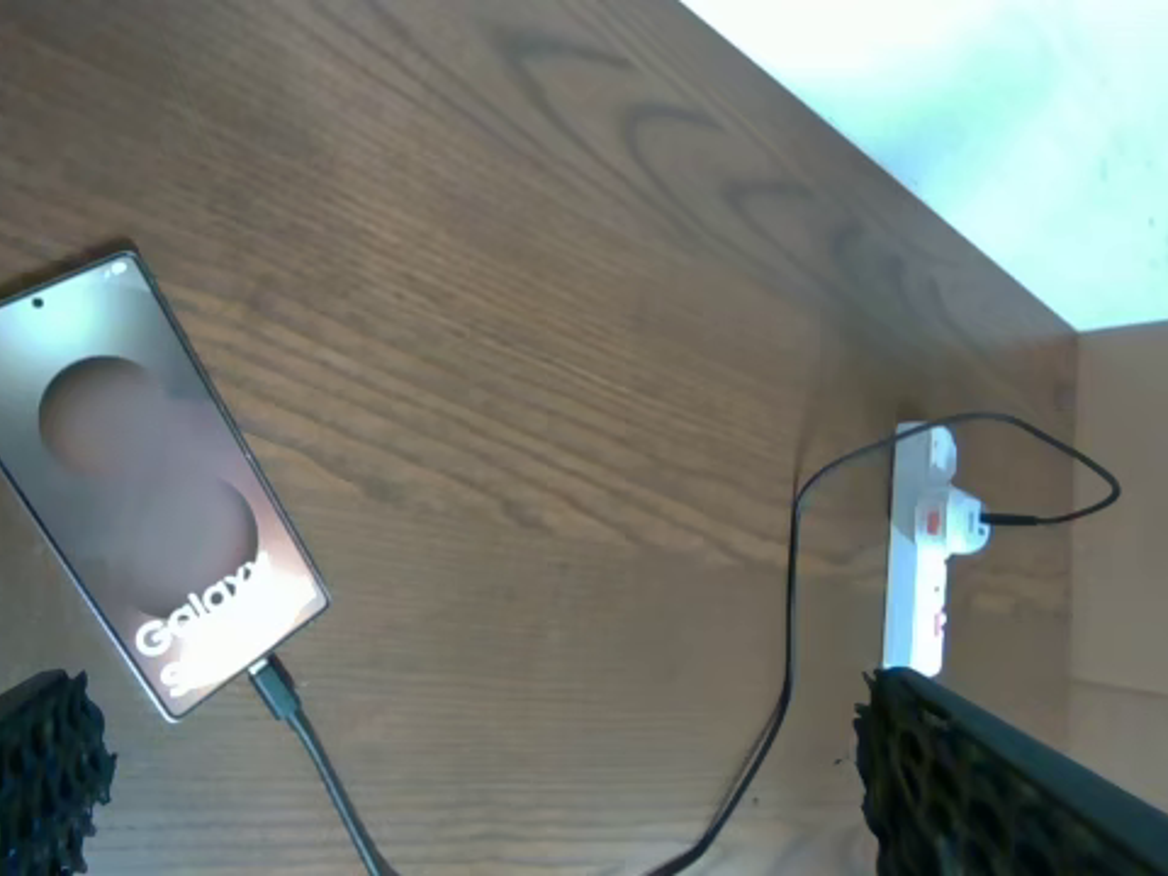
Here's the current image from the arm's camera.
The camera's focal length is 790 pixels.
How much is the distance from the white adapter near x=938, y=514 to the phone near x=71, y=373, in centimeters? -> 60.4
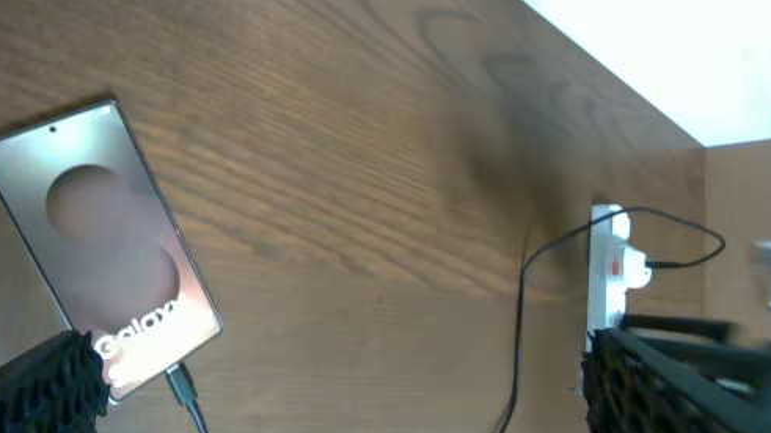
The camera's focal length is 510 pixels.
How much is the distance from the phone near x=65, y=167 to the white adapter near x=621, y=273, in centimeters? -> 60.7
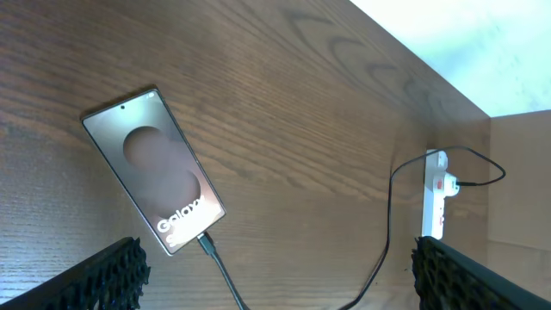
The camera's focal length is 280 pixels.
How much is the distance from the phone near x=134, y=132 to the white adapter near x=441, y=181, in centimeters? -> 60.2
